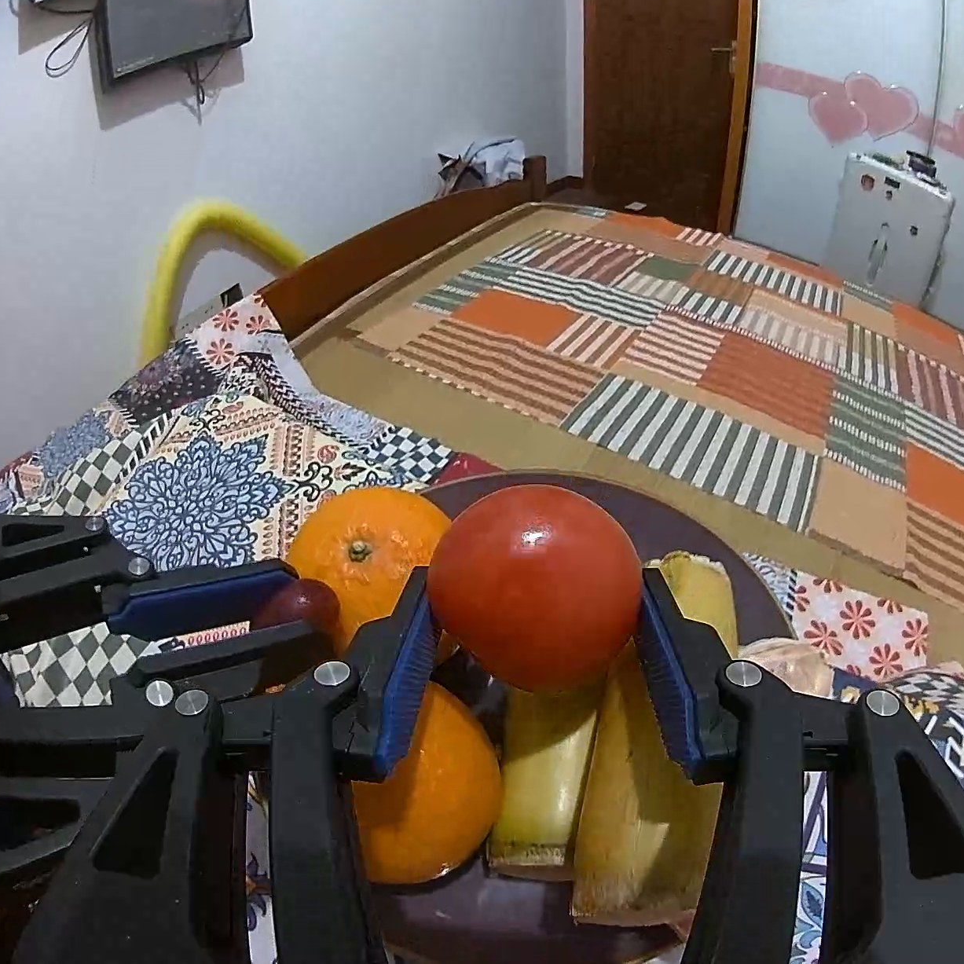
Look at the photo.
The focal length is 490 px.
Horizontal move in the image needed to bring the tomato at pixel (535, 575) to the patterned cloth at pixel (723, 362): right.
toward the patterned cloth at pixel (723, 362), the camera-relative depth direction for the tomato at pixel (535, 575): farther
Vertical direction in the photo, the patterned cloth at pixel (723, 362) to the tomato at pixel (535, 575): down.
